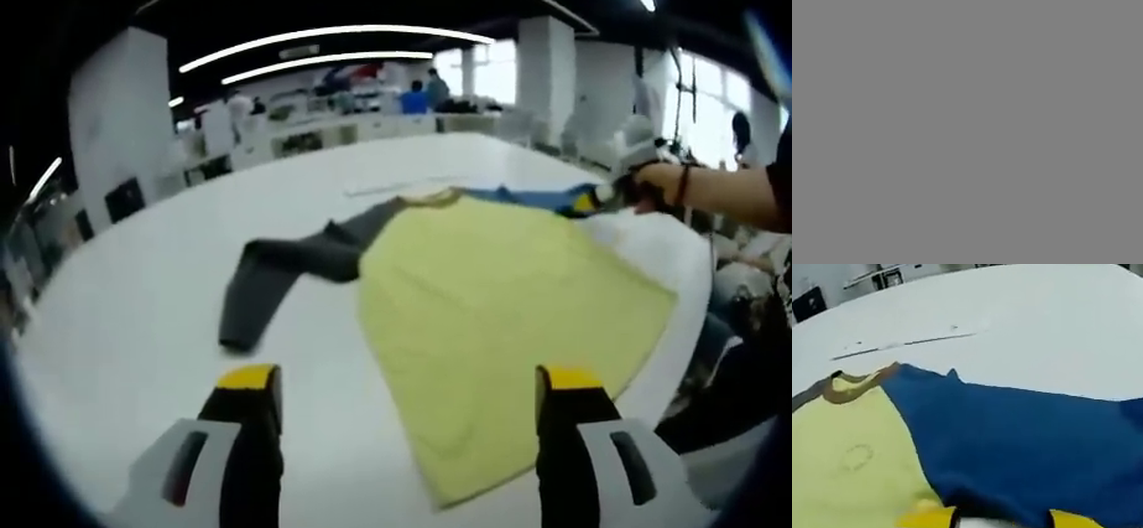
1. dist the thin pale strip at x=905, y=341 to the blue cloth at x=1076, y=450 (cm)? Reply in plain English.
About 31.6 cm, straight-line.
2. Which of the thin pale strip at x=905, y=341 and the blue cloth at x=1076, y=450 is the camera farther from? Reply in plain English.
It's the thin pale strip.
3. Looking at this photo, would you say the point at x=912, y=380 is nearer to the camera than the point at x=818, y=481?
No
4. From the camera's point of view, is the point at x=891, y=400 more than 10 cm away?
Yes
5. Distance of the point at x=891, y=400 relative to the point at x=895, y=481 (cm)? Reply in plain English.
Roughly 10.9 cm.
